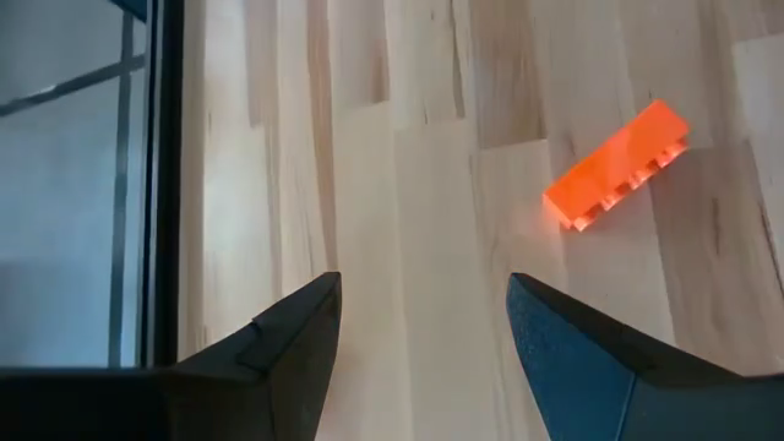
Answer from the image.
**Question:** Which way should you move, and how far in each direction, so you point directly at the orange block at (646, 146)?
**Answer:** Right 9.8 cm, up 2.9 cm.

**Question:** Looking down the gripper's axis, how far ahead of the tips is the orange block?
**Answer:** Around 7.5 cm.

